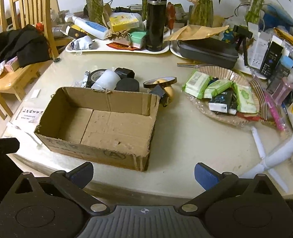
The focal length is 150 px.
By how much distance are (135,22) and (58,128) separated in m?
0.432

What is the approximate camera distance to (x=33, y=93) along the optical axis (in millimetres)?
412

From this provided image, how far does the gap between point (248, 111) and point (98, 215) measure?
415 millimetres

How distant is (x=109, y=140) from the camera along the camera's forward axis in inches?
12.55

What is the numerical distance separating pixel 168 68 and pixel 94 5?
0.460 metres

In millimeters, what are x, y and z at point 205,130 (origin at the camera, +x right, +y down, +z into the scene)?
(139, 25, 347)

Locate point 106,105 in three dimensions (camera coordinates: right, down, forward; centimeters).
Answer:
(-9.1, -3.1, 34.6)

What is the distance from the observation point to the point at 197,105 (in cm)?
36.5

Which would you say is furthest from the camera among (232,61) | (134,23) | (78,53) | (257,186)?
(78,53)

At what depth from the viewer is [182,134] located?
1.113 ft

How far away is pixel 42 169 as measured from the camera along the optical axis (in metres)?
0.281

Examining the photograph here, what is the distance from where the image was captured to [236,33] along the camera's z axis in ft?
1.583

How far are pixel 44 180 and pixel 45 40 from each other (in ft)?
2.932

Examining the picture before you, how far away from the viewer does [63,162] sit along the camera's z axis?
0.949 feet

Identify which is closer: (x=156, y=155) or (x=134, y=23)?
(x=156, y=155)

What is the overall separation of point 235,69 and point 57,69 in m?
0.645

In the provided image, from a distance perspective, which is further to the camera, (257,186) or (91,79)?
(91,79)

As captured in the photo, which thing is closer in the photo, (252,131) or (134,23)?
(252,131)

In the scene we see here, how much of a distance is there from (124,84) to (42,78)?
345 mm

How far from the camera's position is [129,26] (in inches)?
19.10

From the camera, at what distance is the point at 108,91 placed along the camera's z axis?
1.024ft

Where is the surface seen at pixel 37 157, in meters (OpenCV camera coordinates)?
(-0.253, 0.087, 0.290)

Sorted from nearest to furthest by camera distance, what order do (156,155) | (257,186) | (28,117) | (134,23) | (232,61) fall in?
(257,186) → (156,155) → (28,117) → (232,61) → (134,23)
